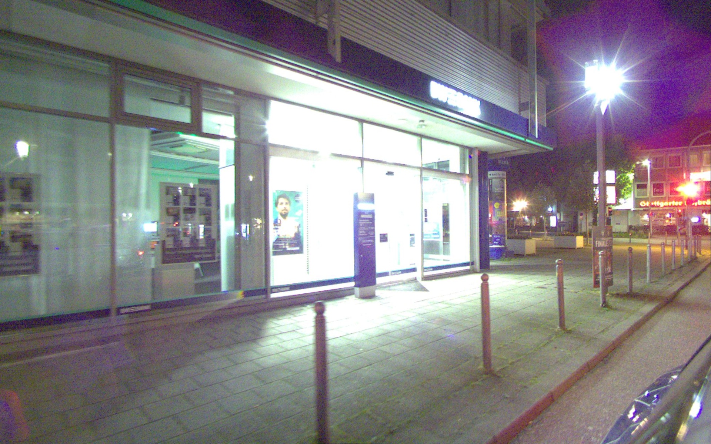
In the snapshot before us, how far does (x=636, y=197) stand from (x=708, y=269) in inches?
1662

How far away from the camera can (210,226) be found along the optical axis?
6005 mm

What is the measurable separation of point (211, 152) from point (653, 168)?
175 feet

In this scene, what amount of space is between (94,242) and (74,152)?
1192mm

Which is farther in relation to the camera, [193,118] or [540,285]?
[540,285]

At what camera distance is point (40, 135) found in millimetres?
4655

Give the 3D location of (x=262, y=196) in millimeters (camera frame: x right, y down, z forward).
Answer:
(-1497, -352, 6232)

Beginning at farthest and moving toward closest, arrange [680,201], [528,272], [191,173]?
1. [680,201]
2. [191,173]
3. [528,272]

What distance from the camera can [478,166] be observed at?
10.5m

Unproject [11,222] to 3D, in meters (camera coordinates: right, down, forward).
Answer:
(-4.05, 0.05, 4.39)

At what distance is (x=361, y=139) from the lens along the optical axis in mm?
7600

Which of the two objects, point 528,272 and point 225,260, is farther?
point 528,272

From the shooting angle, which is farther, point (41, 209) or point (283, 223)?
point (283, 223)

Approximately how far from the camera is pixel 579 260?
1356cm

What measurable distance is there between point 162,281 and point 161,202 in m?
1.27

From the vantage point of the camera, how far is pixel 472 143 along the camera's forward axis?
33.6 ft

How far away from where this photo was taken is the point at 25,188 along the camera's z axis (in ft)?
14.6

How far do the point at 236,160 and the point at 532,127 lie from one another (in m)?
7.27

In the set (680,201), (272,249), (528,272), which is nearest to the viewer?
(272,249)

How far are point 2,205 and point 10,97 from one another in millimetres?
1298

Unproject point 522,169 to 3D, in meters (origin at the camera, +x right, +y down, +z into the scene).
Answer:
(30.83, -8.32, 66.12)

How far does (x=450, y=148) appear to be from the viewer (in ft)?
35.6

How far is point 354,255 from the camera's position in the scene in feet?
23.0
